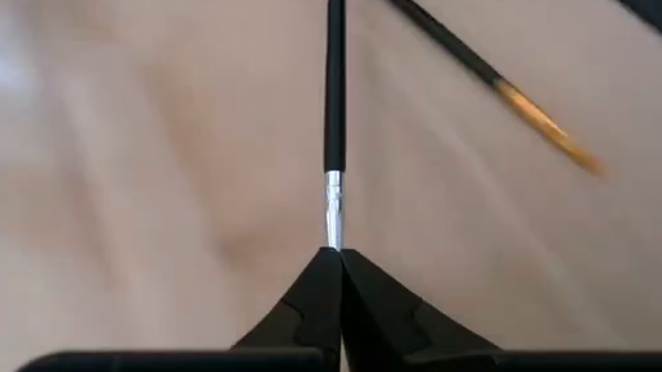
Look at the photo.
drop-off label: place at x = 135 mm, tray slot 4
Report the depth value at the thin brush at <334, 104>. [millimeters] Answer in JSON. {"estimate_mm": 143}
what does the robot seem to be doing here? it looks like it's gripping or picking up a thin black-handled brush.
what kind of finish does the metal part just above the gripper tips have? it has a shiny silver finish.
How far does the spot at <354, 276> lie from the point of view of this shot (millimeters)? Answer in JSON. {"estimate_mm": 86}
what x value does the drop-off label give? the label gives x as 135 mm.
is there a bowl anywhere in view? no, there's no bowl in view.
